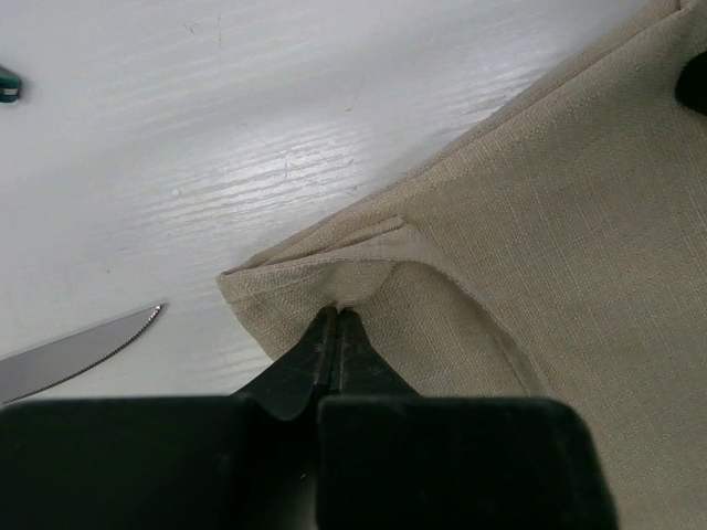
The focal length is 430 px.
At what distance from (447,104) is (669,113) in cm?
6.7

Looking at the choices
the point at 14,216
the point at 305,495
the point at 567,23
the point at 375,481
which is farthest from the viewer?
the point at 14,216

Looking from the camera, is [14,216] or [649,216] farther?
[14,216]

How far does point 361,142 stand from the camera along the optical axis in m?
0.145

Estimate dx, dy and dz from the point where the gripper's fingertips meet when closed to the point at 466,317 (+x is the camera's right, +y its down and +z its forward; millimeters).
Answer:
(44, 0, 2)

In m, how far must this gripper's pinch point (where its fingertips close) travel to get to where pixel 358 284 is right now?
0.015

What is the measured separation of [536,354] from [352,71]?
11.5 cm

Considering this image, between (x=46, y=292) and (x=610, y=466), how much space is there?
0.741 feet

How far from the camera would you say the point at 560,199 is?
0.453ft

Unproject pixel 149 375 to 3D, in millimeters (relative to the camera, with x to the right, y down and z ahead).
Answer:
(-83, 42, 172)

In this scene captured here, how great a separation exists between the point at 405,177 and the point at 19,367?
0.173 m

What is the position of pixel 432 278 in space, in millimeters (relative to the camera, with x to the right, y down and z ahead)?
(26, 3, 148)

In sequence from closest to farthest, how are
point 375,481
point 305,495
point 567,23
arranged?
point 375,481 < point 305,495 < point 567,23

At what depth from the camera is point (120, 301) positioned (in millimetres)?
166

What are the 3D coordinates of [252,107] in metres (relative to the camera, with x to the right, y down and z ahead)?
(-0.035, -0.055, 0.145)

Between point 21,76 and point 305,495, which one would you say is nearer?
point 305,495

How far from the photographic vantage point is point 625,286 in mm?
143

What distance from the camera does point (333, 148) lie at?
146 millimetres

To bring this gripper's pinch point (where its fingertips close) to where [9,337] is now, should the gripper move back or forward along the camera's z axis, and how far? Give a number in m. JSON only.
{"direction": "forward", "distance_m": 0.024}

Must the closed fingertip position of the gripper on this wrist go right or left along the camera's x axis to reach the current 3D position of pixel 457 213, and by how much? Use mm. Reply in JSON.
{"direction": "right", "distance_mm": 39}

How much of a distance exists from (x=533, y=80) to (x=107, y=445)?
148mm

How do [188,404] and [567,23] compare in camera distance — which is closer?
[188,404]

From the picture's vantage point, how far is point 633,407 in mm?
153

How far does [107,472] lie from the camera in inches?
1.19

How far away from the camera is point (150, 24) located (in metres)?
0.142

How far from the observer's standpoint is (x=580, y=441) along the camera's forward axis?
3.2 centimetres
